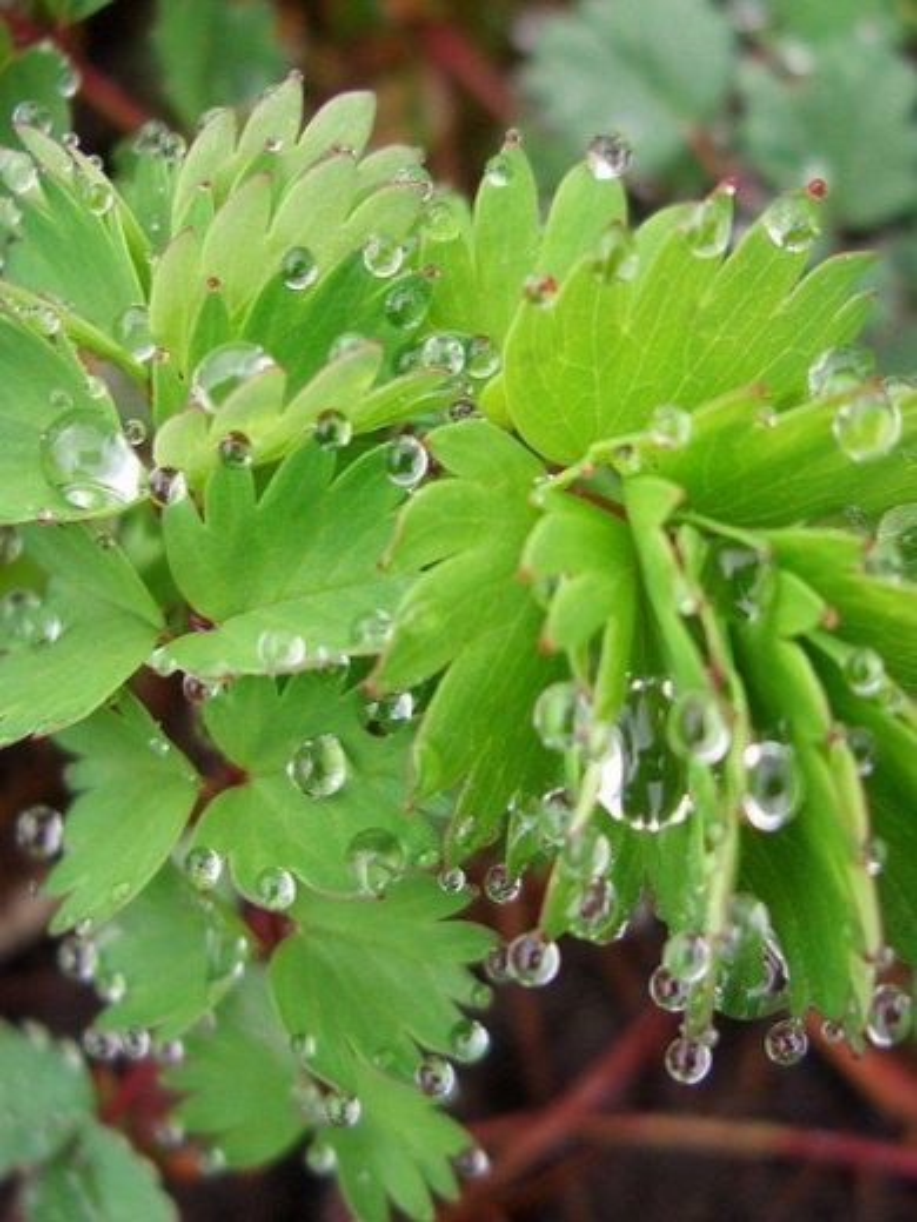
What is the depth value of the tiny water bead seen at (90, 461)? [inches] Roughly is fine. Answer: 4
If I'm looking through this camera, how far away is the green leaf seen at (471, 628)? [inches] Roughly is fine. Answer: 3
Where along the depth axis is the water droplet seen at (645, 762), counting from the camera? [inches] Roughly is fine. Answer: 3
